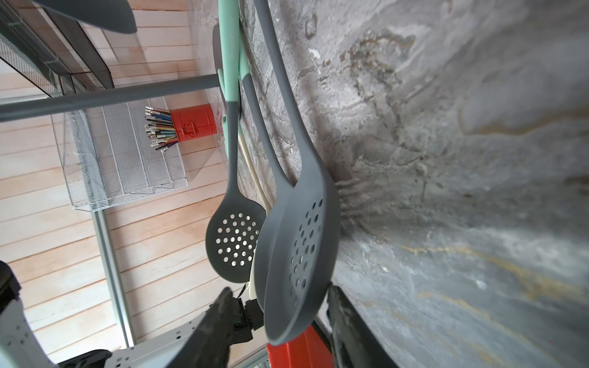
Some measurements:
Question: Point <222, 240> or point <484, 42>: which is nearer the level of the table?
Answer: point <484, 42>

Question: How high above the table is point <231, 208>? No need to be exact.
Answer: 2 in

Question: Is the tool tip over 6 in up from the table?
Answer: no

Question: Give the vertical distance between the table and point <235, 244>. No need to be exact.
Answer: 3 in

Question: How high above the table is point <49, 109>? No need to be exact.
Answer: 10 in

